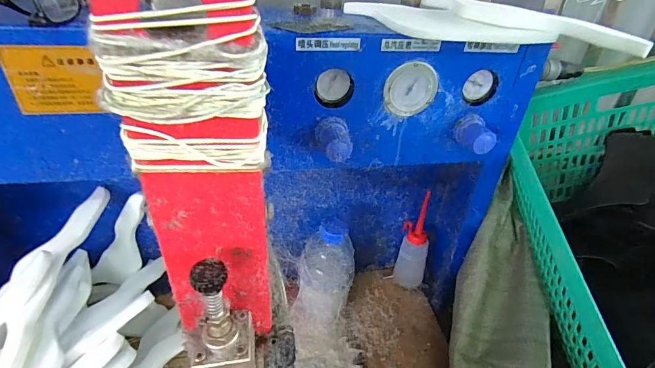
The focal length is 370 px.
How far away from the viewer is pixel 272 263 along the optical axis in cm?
27.8

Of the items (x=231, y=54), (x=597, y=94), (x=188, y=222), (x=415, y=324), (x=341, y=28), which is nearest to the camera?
(x=231, y=54)

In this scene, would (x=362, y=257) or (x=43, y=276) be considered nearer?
(x=43, y=276)

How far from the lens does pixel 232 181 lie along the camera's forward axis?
0.612ft

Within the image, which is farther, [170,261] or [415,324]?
[415,324]

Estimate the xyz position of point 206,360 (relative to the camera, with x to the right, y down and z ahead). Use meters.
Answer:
(-0.071, 0.104, 0.218)

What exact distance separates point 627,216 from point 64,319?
2.399 ft

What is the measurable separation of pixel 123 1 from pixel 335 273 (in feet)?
1.505

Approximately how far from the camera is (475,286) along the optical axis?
494 millimetres

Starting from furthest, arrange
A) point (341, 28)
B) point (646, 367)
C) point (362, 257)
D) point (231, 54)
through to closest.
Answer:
point (362, 257), point (646, 367), point (341, 28), point (231, 54)

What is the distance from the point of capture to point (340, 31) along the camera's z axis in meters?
0.347

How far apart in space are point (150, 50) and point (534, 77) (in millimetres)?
403

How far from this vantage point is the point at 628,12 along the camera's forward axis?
0.592 meters

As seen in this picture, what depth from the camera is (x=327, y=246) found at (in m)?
0.533

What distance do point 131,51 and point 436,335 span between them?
0.590m

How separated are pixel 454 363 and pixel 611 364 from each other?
0.193 m

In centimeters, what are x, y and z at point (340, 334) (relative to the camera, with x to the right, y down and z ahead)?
(2.1, 23.8, 58.6)

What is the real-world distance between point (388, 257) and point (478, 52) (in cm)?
41.2

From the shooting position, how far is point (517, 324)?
46.1cm

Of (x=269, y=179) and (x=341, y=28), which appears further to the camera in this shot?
(x=269, y=179)

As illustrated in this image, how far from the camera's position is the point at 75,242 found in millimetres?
451

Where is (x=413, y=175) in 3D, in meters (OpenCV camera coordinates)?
(0.137, -0.014, 0.593)

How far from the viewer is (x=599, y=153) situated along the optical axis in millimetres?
576
